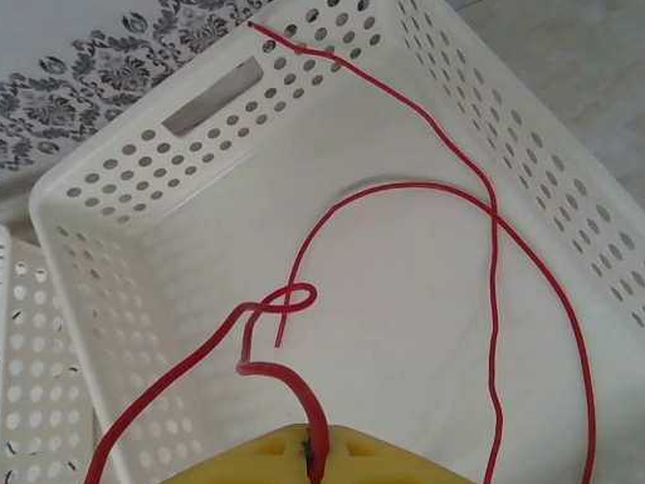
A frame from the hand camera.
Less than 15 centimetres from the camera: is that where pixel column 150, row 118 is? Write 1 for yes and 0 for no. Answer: 0
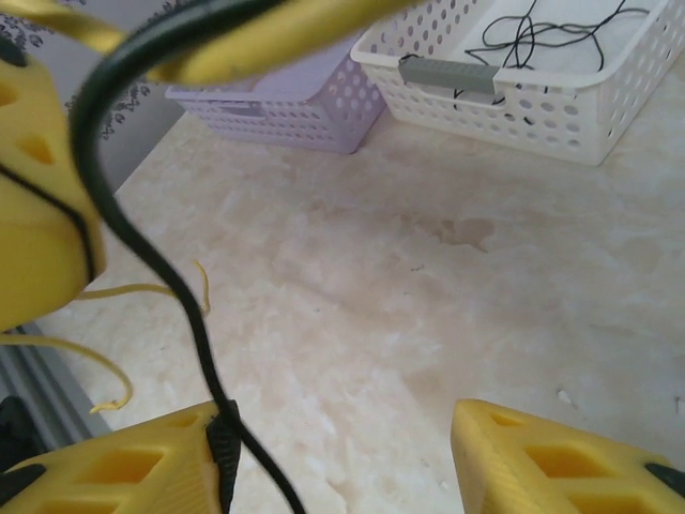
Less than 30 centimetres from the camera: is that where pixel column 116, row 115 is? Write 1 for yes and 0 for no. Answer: 0
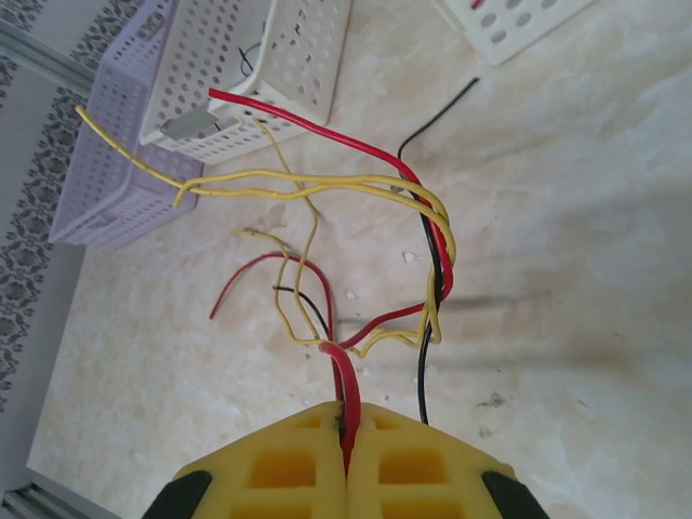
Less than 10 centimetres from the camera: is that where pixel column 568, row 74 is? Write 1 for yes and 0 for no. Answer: 0
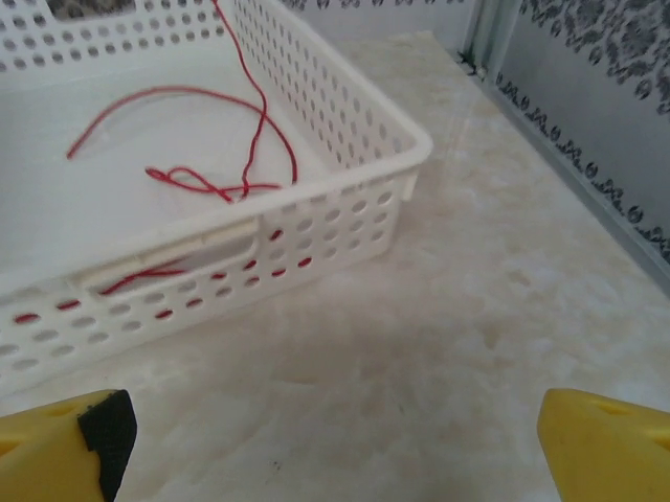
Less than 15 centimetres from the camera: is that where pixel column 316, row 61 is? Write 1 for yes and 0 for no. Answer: 0
